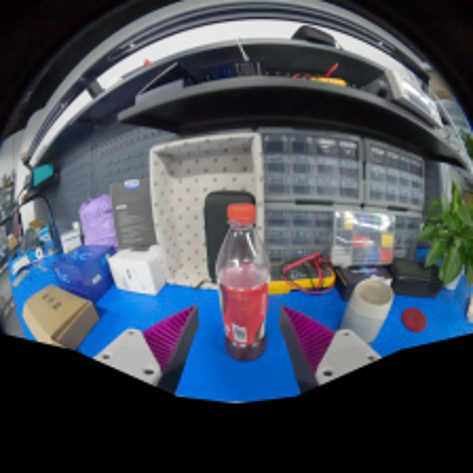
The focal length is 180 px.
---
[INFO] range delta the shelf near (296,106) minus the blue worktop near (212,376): 0.121 metres
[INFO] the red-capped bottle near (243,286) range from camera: 0.205 metres
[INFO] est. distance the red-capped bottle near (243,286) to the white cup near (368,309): 0.198 metres
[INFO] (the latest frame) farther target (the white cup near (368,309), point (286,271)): point (286,271)
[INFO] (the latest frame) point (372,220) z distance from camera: 0.388 metres
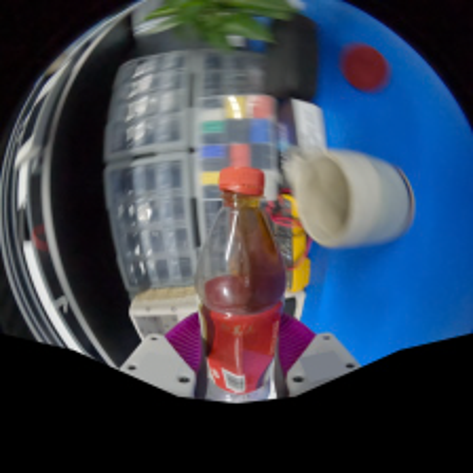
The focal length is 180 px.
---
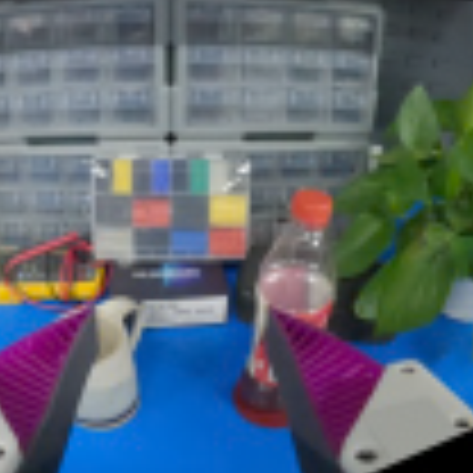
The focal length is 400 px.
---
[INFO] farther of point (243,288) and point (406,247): point (243,288)
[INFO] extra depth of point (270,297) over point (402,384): 0.219 metres
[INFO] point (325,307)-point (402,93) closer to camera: point (325,307)
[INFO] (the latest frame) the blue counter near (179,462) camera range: 0.322 metres
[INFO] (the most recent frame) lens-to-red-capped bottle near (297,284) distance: 0.300 metres
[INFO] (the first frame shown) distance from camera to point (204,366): 0.247 metres
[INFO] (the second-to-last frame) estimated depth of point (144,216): 0.327 metres
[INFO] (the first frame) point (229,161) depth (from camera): 0.431 metres
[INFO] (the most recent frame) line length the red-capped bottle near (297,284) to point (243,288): 0.160 metres
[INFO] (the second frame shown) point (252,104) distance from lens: 0.256 metres
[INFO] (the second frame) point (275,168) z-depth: 0.292 metres
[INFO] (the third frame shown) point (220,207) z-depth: 0.486 metres
